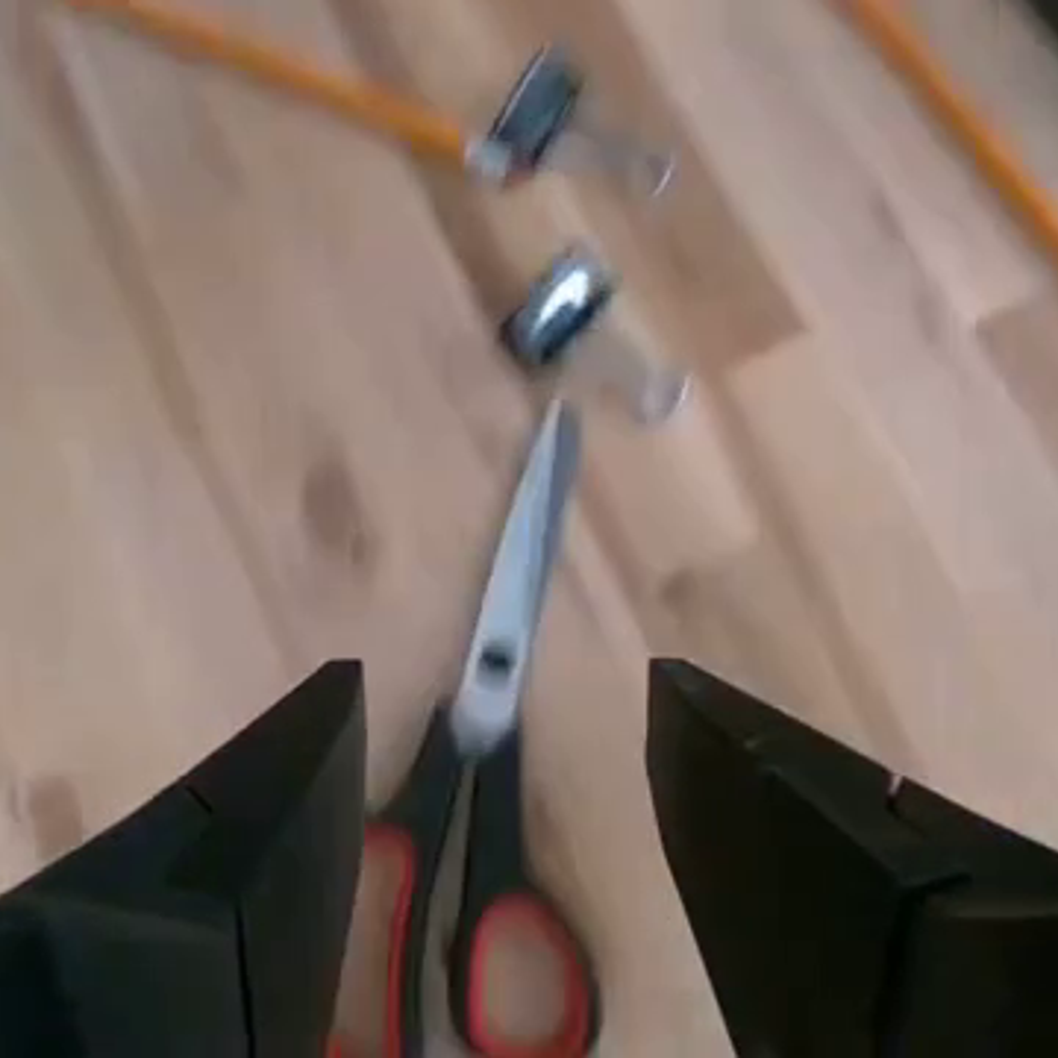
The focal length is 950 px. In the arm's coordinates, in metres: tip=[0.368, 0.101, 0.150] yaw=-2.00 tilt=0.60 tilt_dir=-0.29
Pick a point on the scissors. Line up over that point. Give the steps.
Scissors: at (474, 736)
Where the gripper would land: (522, 732)
Error right in the picture ≈ -0.013 m
Error up in the picture ≈ -0.001 m
Picture right, in the arm's axes = (cos(yaw), sin(yaw)) = (cos(-2.00), sin(-2.00)) = (-0.416, -0.909)
Picture up, in the arm's axes = (-sin(yaw), cos(yaw)) = (0.909, -0.416)
Move = error right × picture right + error up × picture up = -0.013 × (-0.416, -0.909) + (-0.001) × (0.909, -0.416) = (0.004, 0.012) m
New position = tip + move = (0.368, 0.101) + (0.004, 0.012) = (0.372, 0.113) m
Length of the move = √(0.004² + 0.012²) = 0.013 m
Lined up already (within 0.02 m)? 0.013 < 0.02, so yes
